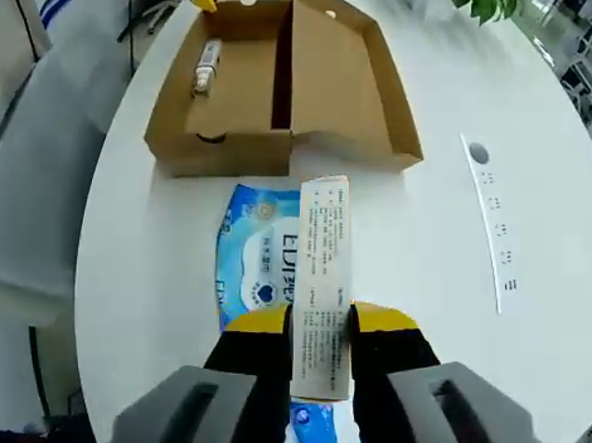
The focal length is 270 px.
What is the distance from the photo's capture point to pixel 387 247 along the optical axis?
29.2 cm

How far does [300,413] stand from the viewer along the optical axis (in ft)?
0.62

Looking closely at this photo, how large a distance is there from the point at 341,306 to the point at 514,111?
1.848 ft

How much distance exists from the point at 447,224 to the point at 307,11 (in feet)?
1.26

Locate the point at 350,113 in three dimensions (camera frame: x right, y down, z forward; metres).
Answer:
(0.065, -0.129, 0.295)

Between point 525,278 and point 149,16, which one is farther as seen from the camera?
point 149,16

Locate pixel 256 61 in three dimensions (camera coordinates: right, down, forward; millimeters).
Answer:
(-71, -261, 377)

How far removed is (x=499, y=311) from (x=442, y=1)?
2.190ft

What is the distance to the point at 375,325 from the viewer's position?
94mm

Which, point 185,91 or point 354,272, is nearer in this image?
point 354,272

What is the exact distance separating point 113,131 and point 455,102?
0.58 m

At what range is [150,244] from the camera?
0.29 metres

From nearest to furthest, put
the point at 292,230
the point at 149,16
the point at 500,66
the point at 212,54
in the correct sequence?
the point at 292,230
the point at 212,54
the point at 500,66
the point at 149,16

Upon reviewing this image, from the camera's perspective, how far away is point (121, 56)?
1.160 feet

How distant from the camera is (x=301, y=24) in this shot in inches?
11.80

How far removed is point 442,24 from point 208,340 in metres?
0.81

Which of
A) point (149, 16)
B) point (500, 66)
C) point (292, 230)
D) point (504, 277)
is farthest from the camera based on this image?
point (149, 16)

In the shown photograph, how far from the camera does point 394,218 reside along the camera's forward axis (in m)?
0.30

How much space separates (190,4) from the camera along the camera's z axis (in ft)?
1.50

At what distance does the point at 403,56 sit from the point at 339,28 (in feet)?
0.47

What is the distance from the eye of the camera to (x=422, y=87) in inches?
14.75

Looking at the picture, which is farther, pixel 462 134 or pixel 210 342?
pixel 462 134

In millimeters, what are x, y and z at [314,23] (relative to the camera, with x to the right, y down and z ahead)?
(21, -297, 318)
